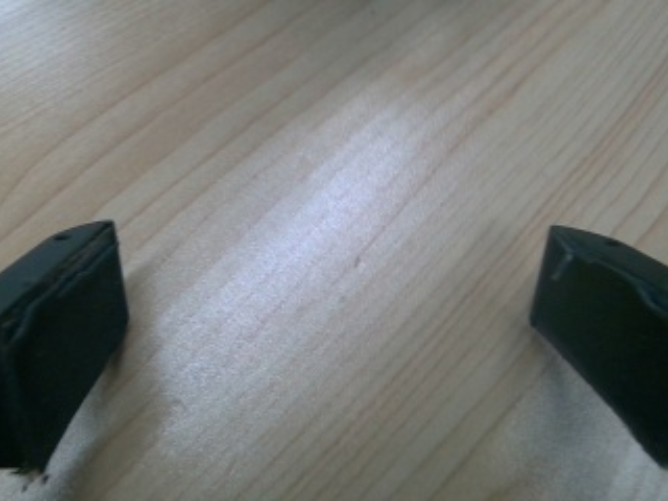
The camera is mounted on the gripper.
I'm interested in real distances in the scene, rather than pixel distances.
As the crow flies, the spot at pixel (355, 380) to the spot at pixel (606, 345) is 4.6 cm.
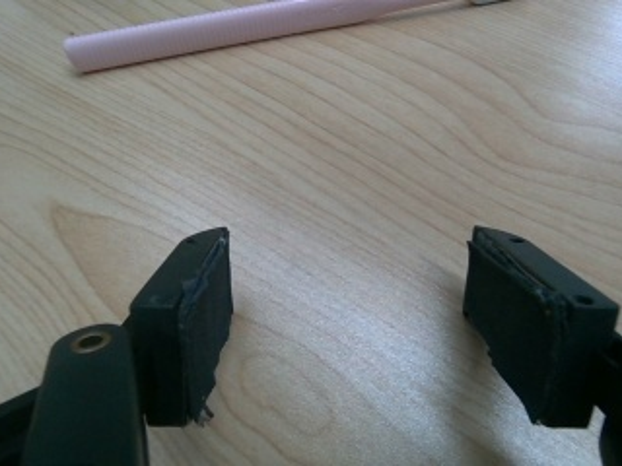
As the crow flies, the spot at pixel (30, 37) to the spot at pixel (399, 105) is 15.4 cm.
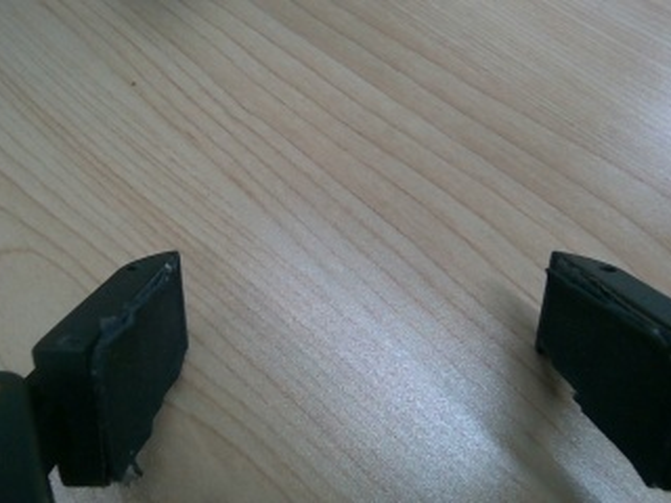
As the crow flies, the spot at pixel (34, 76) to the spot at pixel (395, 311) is 13.6 cm.
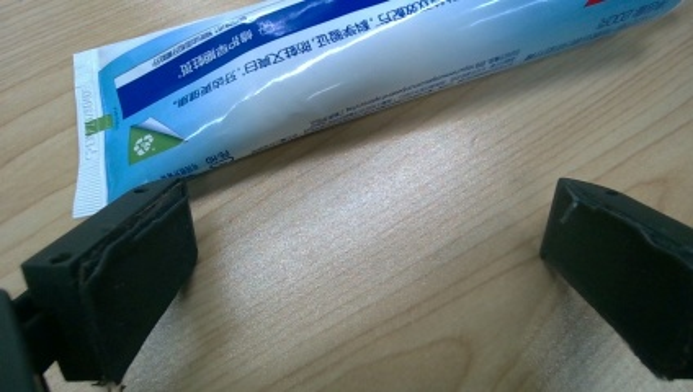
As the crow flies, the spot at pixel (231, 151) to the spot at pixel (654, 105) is 13.7 cm.
